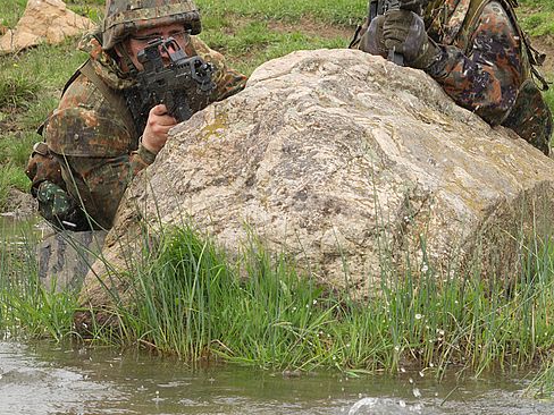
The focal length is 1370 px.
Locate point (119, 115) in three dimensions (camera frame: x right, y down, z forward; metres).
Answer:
(-0.77, -0.45, 6.74)

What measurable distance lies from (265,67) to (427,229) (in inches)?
58.0

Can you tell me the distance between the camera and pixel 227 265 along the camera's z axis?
584 centimetres

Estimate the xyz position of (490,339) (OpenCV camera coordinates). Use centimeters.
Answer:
(86, 53, 544)

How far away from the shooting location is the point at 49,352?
19.7 ft

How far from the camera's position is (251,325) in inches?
222

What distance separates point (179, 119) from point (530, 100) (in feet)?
6.31

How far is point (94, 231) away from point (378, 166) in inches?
66.3

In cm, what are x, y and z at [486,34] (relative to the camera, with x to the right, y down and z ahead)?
(103, -85, 667)

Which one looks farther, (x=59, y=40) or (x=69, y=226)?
(x=59, y=40)

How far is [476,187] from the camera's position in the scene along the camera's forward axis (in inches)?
238

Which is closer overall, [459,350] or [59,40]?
[459,350]

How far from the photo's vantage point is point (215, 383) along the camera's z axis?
540 centimetres

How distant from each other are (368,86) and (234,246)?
1136 millimetres

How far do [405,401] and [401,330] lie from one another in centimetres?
52

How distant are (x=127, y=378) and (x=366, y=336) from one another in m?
0.98

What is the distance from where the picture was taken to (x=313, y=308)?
5.72 metres

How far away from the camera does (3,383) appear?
547 cm

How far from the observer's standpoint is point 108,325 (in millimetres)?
6118

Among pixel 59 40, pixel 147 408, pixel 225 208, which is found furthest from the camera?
pixel 59 40

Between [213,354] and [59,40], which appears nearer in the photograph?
[213,354]

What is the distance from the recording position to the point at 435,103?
6679 millimetres

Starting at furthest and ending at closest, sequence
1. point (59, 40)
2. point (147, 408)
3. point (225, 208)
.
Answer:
point (59, 40) > point (225, 208) > point (147, 408)
